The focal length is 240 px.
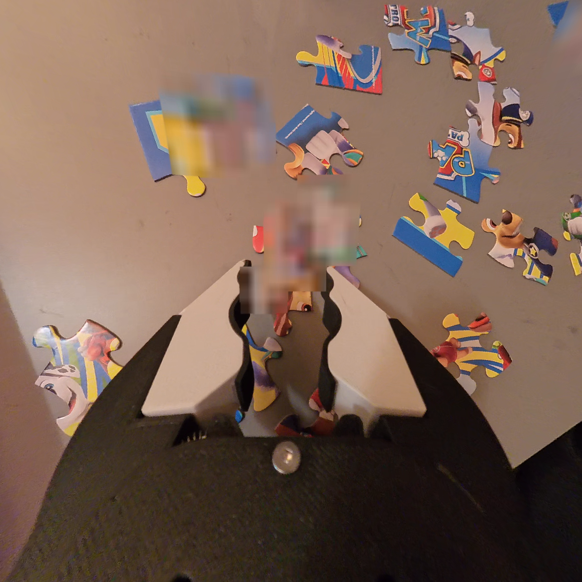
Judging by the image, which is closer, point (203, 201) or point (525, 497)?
point (203, 201)

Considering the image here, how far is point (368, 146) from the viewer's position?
0.641 ft

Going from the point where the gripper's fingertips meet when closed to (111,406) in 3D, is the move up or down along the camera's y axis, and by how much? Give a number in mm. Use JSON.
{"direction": "down", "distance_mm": 44}

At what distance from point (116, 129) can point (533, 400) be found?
1.190 feet

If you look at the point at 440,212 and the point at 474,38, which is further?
the point at 474,38

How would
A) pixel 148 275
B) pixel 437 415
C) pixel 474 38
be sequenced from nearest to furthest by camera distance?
pixel 437 415
pixel 148 275
pixel 474 38

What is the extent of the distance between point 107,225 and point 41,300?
0.191 feet

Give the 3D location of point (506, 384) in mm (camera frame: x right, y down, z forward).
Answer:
(165, 72, 187)

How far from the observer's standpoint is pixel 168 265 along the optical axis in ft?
0.525

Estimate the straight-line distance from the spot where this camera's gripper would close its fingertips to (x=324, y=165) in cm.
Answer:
9.2

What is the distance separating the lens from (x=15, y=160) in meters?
0.154

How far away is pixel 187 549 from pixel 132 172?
0.196 meters

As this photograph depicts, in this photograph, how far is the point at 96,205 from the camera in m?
0.158

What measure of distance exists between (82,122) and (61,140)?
0.72 inches

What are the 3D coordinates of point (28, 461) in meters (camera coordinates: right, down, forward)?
(-0.145, 0.094, 0.135)

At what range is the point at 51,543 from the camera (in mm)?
42

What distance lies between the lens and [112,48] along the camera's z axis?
17.2 cm

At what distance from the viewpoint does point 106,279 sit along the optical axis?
0.503 ft

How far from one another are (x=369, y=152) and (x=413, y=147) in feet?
0.130

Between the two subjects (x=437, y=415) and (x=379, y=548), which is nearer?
(x=379, y=548)

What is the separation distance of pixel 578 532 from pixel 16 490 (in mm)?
374

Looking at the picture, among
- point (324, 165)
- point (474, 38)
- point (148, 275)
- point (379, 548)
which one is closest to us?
point (379, 548)

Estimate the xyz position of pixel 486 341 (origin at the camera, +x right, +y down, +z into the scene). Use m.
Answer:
(0.151, 0.039, 0.189)

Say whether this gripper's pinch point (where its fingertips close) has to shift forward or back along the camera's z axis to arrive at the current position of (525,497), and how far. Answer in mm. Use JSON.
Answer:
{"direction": "forward", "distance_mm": 46}

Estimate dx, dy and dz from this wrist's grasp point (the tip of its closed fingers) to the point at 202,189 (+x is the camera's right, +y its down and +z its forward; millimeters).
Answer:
(-61, -56, 17)

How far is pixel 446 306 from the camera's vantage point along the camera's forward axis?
0.188m

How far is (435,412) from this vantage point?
0.062 meters
